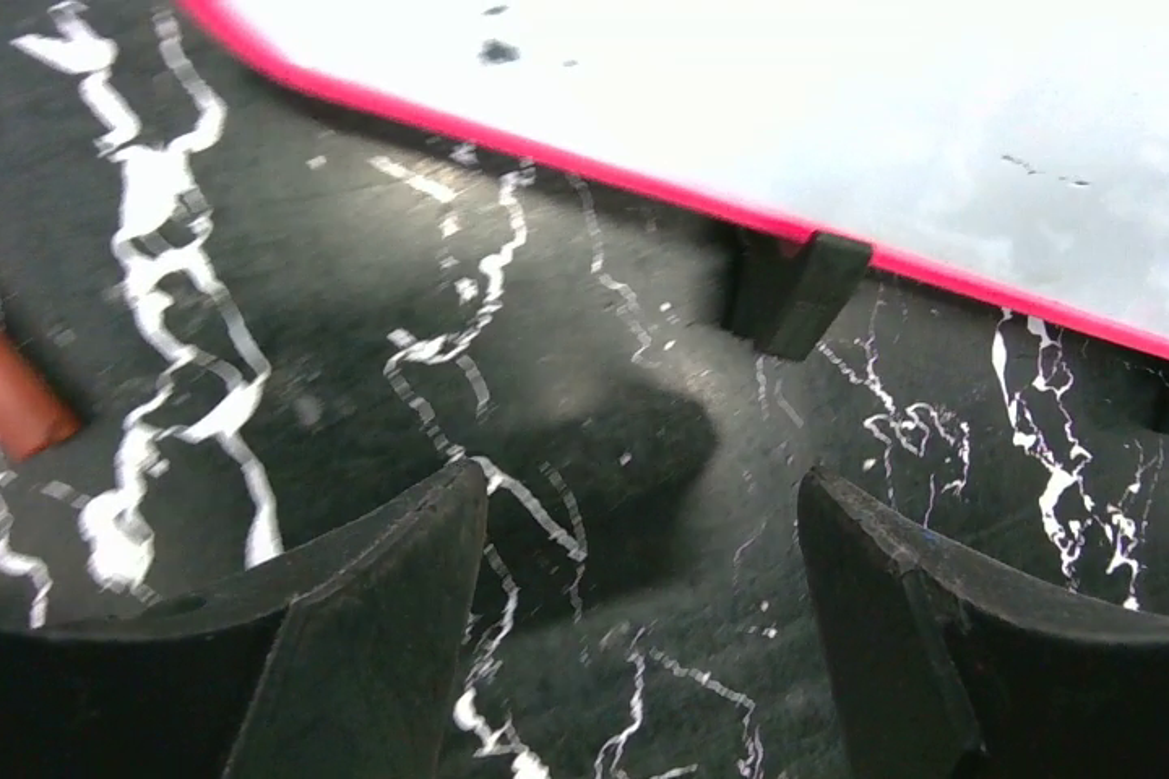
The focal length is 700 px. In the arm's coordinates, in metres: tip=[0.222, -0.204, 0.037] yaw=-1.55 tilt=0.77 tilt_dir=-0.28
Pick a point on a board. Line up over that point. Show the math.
Board: pixel (1080, 154)
Spot straight below the gripper: (614, 457)
Gap right in the picture ≈ 0.074 m
Gap up in the picture ≈ 0.064 m
Picture right, in the arm's axes = (cos(yaw), sin(yaw)) = (cos(-1.55), sin(-1.55)) = (0.021, -1.000)
Picture up, in the arm's axes = (-sin(yaw), cos(yaw)) = (1.000, 0.021)
Move = gap right × picture right + gap up × picture up = 0.074 × (0.021, -1.000) + 0.064 × (1.000, 0.021) = (0.066, -0.073) m
Target = tip + move = (0.222, -0.204) + (0.066, -0.073) = (0.288, -0.277) m
Distance to move = √(0.066² + (-0.073)²) = 0.098 m
Already lined up (within 0.02 m)? 0.098 ≥ 0.02, so no
